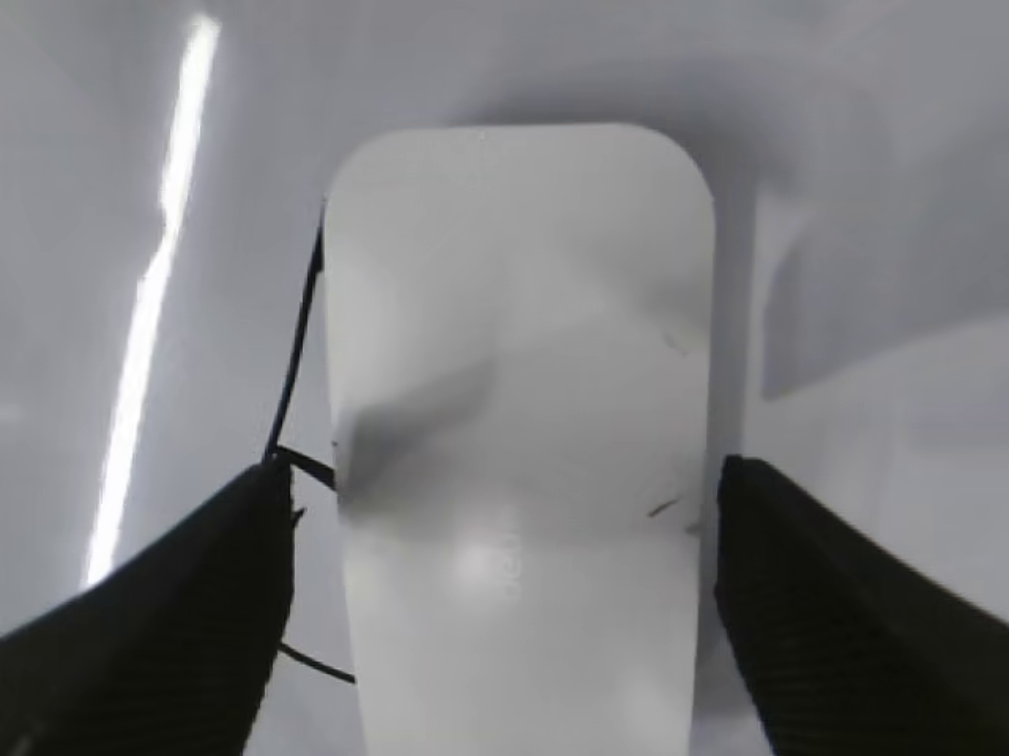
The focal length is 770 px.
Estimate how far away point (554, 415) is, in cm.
11.9
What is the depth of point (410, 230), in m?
0.12
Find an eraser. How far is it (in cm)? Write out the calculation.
Position in the image: (513, 427)
Edge pixels: (331, 440), (705, 440)
Size in pixels = 705 - 331 = 374 px
Physical size ~ 6.0 cm
Distance = focal length * physical size / size in pixels = 770 * 6.0 / 374 = 12.4 cm
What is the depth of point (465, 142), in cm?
11.5
